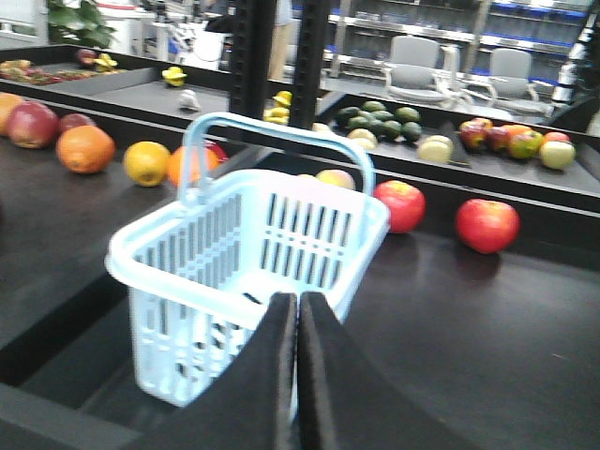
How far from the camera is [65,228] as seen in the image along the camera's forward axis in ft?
2.293

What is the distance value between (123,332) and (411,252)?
0.466 meters

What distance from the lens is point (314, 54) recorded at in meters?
0.909

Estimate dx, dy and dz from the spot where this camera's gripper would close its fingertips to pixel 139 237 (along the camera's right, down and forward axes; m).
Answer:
(-0.140, -0.006, 0.287)

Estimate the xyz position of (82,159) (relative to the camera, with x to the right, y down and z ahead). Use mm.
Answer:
(-401, -94, 863)

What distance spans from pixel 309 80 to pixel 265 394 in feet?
2.962

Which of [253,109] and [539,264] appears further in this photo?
[253,109]

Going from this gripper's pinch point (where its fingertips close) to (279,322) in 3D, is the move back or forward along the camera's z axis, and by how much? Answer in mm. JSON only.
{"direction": "back", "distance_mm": 23}

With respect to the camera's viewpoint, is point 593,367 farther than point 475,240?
No

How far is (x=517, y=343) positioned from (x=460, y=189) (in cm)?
36.7

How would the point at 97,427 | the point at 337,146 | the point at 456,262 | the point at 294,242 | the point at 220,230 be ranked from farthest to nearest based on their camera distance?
the point at 456,262 → the point at 294,242 → the point at 220,230 → the point at 337,146 → the point at 97,427

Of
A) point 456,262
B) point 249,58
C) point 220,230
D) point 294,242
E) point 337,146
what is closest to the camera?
point 337,146

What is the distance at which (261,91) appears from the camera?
1005 millimetres

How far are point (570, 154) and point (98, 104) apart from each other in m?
1.279

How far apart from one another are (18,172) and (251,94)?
0.471 metres

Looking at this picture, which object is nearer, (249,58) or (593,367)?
(593,367)

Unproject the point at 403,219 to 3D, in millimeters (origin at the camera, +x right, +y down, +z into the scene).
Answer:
(178, 15, 789)

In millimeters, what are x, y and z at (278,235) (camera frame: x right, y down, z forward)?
(-27, 33, 617)

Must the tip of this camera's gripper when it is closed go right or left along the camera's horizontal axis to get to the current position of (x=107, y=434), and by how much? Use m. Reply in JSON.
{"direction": "left", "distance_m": 0.126}

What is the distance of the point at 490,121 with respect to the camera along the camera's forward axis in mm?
1566

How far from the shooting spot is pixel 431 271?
0.721m

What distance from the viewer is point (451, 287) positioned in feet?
2.254

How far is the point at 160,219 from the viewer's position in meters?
0.434

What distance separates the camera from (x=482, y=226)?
2.511 ft

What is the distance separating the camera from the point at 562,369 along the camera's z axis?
54.6 centimetres

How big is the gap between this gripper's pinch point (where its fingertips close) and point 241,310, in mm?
212

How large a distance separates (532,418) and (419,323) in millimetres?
161
